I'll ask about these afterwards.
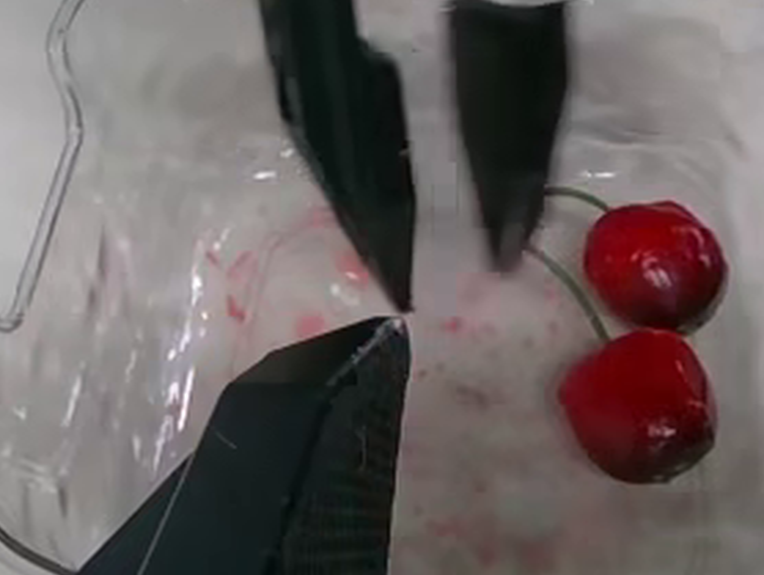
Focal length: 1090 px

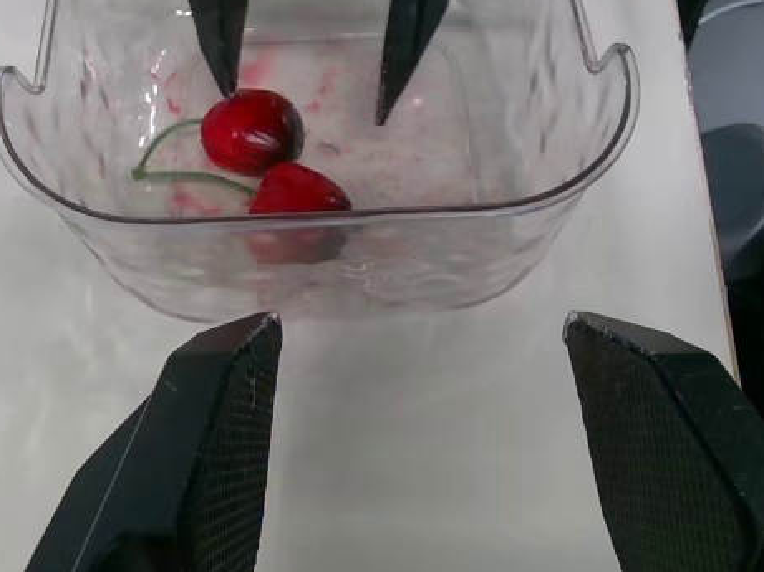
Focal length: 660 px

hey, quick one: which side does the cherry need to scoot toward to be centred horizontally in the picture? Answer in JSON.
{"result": "right"}
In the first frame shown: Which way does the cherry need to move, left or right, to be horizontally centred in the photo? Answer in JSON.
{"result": "left"}
